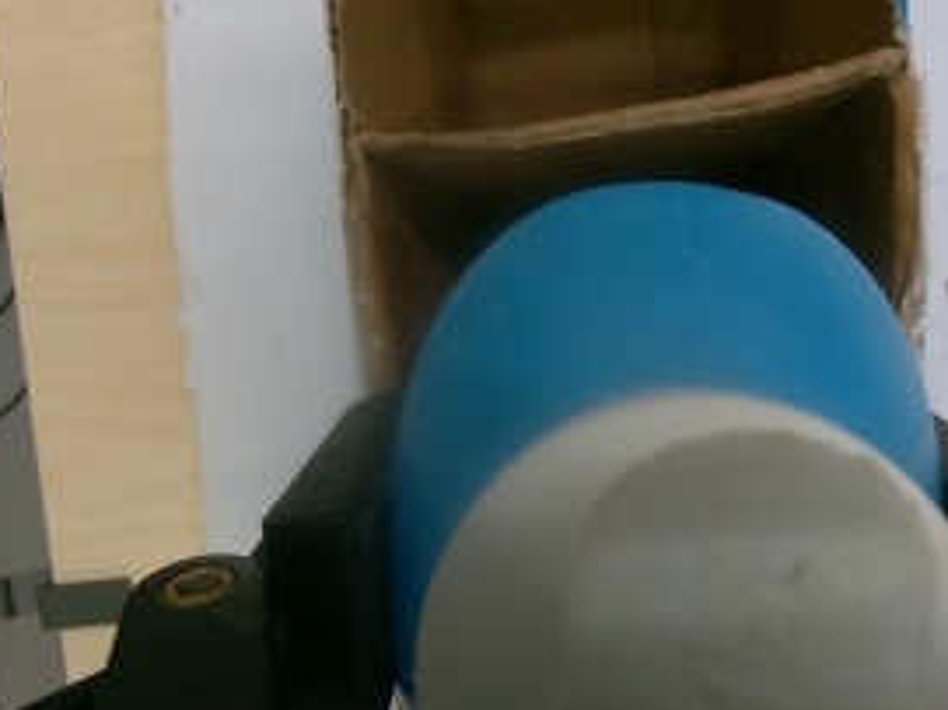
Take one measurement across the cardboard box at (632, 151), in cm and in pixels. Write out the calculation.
Actual size ≈ 9.8 cm
Opposite edges: (346, 177), (914, 126)
Size in pixels = sqrt((914 - 346)^2 + (177 - 126)^2) = 570 px
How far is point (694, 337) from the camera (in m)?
0.069
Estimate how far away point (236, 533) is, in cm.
32.5
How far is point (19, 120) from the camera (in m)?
0.323
